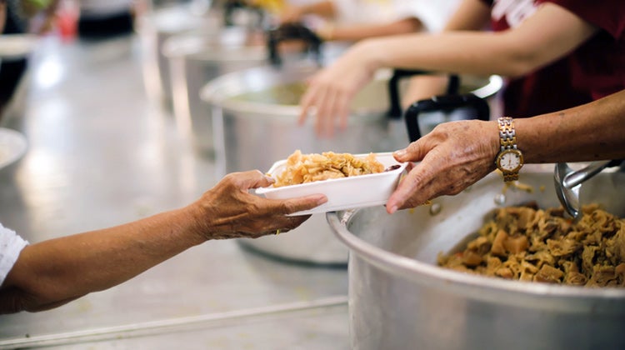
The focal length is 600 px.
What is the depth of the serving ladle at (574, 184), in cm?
102.6
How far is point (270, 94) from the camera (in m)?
1.905
